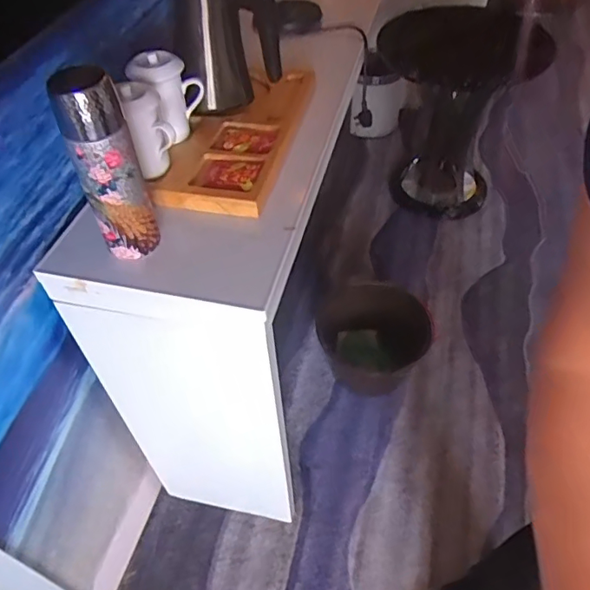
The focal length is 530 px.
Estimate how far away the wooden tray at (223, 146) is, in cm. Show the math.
Edges: (153, 201), (313, 73)
Physical size across the line of sight ≈ 31.6 cm
Size in pixels = √((313 − 153)² + (201 − 73)²) = 205 px
Depth = focal length × physical size ÷ size in pixels = 530 × 31.6 ÷ 205 = 81.7 cm
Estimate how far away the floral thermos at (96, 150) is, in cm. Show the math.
Edges: (72, 65), (136, 258)
Physical size across the line of sight ≈ 23.1 cm
Size in pixels = √((136 − 72)² + (258 − 65)²) = 203 px
Depth = focal length × physical size ÷ size in pixels = 530 × 23.1 ÷ 203 = 60.3 cm
